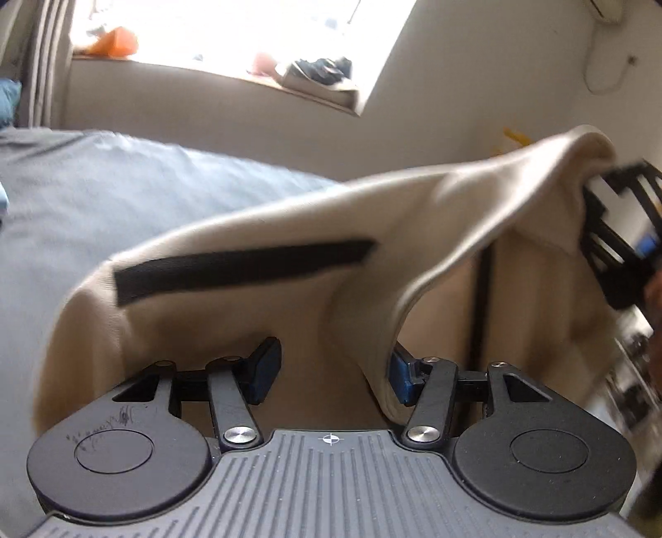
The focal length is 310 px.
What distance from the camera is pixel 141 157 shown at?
474mm

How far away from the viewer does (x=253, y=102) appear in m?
1.094

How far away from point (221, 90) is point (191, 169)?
77.9cm

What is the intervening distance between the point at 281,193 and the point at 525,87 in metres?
1.509

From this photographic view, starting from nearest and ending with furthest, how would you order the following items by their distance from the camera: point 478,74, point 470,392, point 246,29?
point 470,392 → point 478,74 → point 246,29

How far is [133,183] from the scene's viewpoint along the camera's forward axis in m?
0.401

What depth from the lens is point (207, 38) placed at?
1.310 metres

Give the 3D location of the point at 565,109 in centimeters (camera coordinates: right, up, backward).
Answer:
(137.8, 97.8, -124.4)

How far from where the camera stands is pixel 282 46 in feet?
4.768

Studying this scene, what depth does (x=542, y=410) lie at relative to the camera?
61 mm

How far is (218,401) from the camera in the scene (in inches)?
2.98

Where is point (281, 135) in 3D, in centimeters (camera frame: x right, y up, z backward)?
(-21.8, 58.7, -120.5)

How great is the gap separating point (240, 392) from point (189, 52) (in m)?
1.993

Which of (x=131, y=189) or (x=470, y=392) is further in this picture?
(x=131, y=189)

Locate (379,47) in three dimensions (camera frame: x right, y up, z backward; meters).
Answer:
(0.210, 1.028, -1.116)

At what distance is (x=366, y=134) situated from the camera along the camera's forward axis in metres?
1.274

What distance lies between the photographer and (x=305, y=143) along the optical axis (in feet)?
4.095

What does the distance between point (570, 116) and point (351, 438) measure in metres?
2.120

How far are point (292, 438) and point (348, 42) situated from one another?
2035mm

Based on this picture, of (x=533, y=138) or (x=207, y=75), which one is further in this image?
(x=533, y=138)

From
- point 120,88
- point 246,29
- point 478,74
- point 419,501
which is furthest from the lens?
point 246,29

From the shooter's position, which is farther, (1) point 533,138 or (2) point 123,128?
(1) point 533,138

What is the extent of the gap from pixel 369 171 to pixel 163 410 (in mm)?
1427
